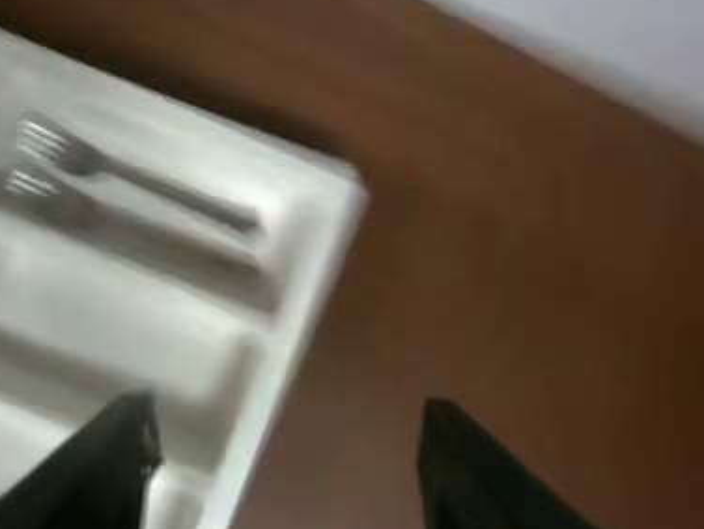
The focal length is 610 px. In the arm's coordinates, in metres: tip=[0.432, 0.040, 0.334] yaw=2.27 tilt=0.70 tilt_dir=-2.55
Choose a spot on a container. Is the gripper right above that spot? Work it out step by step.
Container: at (305, 271)
Spot straight below the gripper: (238, 378)
Gap right in the picture ≈ 0.042 m
Gap up in the picture ≈ 0.070 m
Picture right, in the arm's axes = (cos(yaw), sin(yaw)) = (cos(2.27), sin(2.27)) = (-0.644, 0.765)
Picture up, in the arm's axes = (-sin(yaw), cos(yaw)) = (-0.765, -0.644)
Move = gap right · picture right + gap up · picture up = 0.042 · (-0.644, 0.765) + 0.070 · (-0.765, -0.644) = (-0.081, -0.013) m
New position = tip + move = (0.432, 0.040) + (-0.081, -0.013) = (0.351, 0.027) m
Distance to move = √((-0.081)² + (-0.013)²) = 0.082 m
Lined up (within 0.02 m)? 0.082 ≥ 0.02, so no
